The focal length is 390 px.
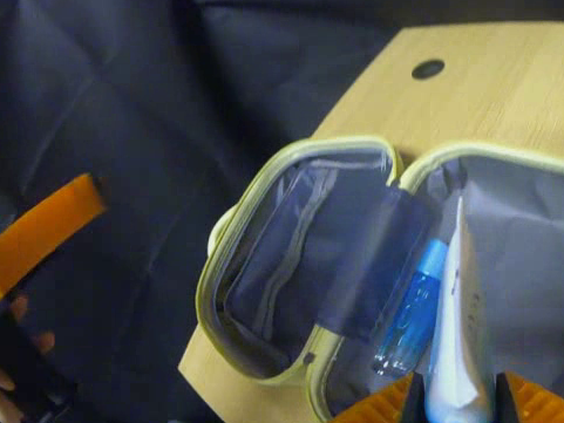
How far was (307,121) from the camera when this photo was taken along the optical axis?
35.28 inches

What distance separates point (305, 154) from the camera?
1.629 ft

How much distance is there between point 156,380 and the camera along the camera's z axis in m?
0.845

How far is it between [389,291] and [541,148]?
23.9 cm

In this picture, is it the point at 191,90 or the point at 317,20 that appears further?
the point at 191,90

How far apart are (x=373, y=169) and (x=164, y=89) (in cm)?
59.9

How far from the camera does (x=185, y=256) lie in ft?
2.966

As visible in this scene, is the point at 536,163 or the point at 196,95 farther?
the point at 196,95

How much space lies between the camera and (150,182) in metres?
0.840

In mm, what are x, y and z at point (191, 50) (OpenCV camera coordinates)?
(-247, -397, 790)

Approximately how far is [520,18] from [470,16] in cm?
8.0

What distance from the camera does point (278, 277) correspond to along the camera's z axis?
44.0 centimetres

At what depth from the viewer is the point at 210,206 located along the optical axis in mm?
926

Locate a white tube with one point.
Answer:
[455,334]

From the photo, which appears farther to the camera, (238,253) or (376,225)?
(238,253)

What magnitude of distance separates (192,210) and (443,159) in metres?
0.687

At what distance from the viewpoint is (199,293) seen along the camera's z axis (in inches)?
17.99

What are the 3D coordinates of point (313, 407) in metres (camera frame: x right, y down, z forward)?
(0.010, 0.182, 0.281)
